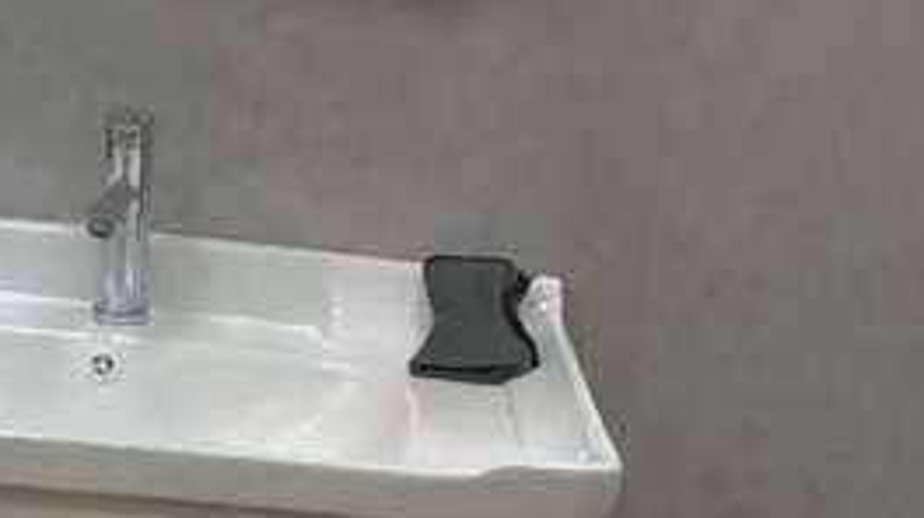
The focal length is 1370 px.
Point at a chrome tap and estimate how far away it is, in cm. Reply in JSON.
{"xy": [120, 208], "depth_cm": 114.8}
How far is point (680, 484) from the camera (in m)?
1.350
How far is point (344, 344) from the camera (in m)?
1.225
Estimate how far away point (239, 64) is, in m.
1.239
